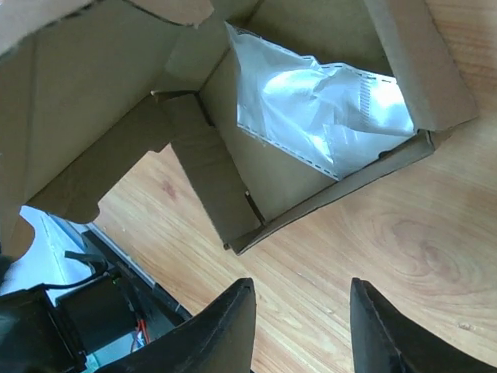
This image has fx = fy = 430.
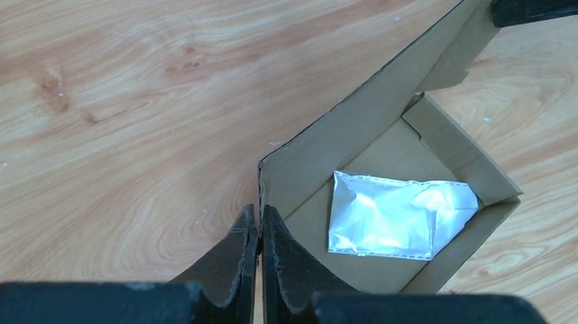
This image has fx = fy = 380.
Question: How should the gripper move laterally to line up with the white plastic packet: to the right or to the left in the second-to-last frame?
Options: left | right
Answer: right

